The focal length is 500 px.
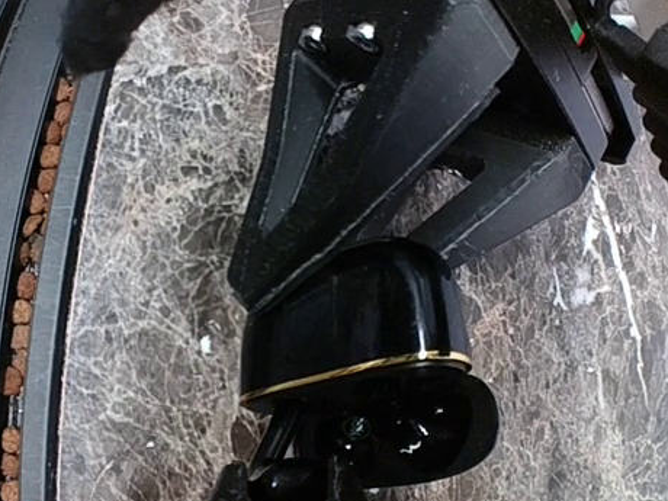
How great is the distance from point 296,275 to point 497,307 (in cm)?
10.4

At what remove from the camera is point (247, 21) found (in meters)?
0.169

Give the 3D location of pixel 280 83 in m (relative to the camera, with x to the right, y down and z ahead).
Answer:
(-0.013, -0.042, 0.119)

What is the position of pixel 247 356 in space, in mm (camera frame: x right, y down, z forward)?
(-18, 23, 105)

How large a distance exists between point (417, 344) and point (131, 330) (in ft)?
0.287

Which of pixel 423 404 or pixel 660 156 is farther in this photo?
pixel 423 404

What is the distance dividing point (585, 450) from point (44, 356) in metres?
0.205

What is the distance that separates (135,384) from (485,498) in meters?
0.127

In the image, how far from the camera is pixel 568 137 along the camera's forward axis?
0.345ft

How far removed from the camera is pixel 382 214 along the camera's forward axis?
101 mm

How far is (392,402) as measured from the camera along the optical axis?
10.2 centimetres

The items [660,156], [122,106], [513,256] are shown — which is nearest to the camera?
[660,156]

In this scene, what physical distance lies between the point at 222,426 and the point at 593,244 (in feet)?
0.563

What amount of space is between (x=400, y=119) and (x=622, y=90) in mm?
72

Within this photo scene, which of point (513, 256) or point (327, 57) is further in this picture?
point (513, 256)

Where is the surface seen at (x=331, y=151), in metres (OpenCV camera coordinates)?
(0.000, -0.019, 0.097)

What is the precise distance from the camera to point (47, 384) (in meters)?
0.122

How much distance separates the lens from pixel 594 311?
19.6 cm

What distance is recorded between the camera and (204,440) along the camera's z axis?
0.440 feet

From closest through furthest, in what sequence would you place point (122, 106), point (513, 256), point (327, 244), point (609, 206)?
point (327, 244) → point (122, 106) → point (513, 256) → point (609, 206)

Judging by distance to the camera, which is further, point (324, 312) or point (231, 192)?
point (231, 192)

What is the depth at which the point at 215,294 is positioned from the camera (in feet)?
0.475

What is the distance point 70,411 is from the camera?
0.402ft
